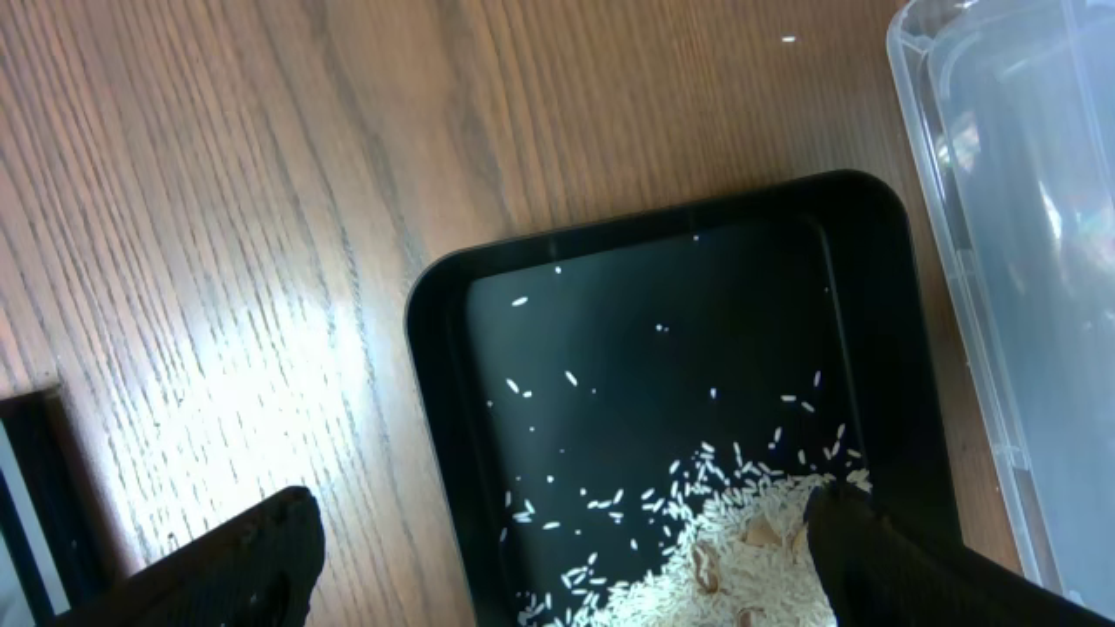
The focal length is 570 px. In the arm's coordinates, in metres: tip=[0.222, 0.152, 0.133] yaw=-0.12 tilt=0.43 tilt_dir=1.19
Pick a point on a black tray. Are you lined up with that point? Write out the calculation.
Black tray: pixel (455, 350)
Going straight down, the gripper lands at: (520, 381)
Error right in the image ≈ -0.026 m
Error up in the image ≈ 0.013 m
Image right, in the arm's axes = (cos(yaw), sin(yaw)) = (cos(-0.12), sin(-0.12)) = (0.993, -0.120)
Image up, in the arm's axes = (-sin(yaw), cos(yaw)) = (0.120, 0.993)
Move = error right × image right + error up × image up = -0.026 × (0.993, -0.120) + 0.013 × (0.120, 0.993) = (-0.024, 0.016) m
New position = tip + move = (0.222, 0.152) + (-0.024, 0.016) = (0.198, 0.168) m
Length of the move = √((-0.024)² + 0.016²) = 0.029 m
Lined up (within 0.02 m)? 0.029 ≥ 0.02, so no
